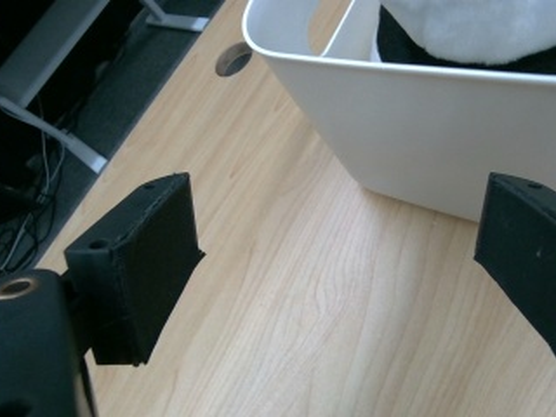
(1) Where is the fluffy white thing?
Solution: It is inside the white bin, next to something black.
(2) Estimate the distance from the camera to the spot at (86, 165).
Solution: 1.73 m
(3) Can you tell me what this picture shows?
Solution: A robot gripper's two black fingers are open above a light wooden desk, with a white bin holding something fluffy and white at the top right and cables on the dark floor to the left.
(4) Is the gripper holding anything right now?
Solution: No, its black fingers are open with nothing between them.
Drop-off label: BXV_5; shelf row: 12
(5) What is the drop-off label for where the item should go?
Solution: BXV_5
